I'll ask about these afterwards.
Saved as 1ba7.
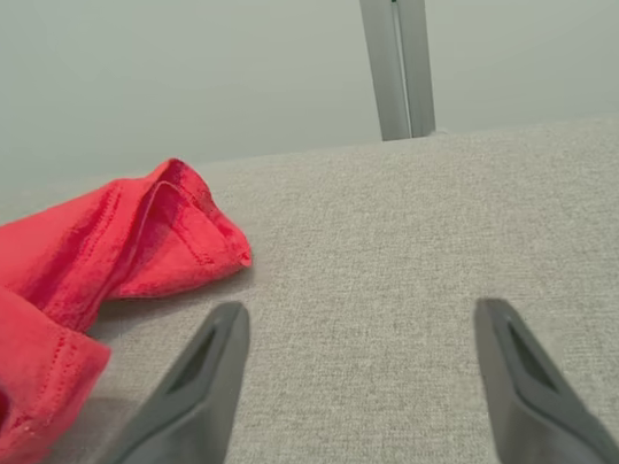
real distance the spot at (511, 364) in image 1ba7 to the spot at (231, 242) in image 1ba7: 21 centimetres
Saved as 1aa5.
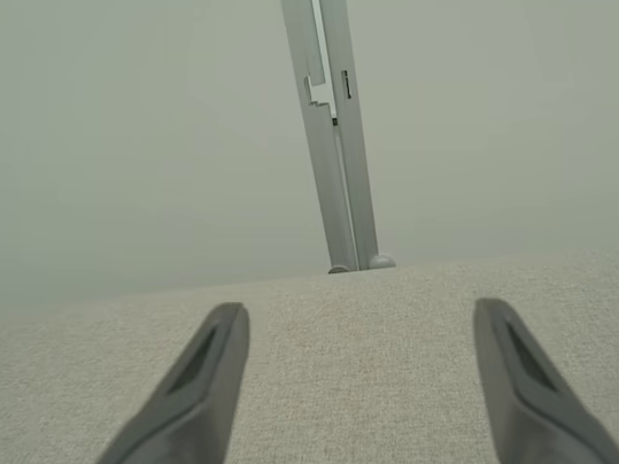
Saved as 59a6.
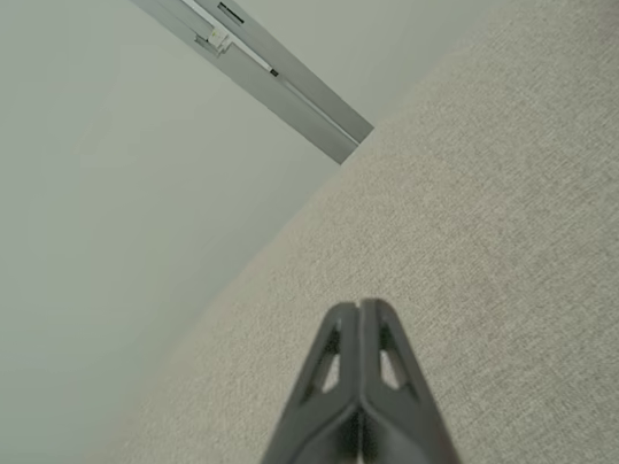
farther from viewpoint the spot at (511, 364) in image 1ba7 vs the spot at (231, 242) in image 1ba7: the spot at (231, 242) in image 1ba7
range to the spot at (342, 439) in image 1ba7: 20 centimetres
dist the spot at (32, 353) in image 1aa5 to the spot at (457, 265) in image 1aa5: 34 centimetres
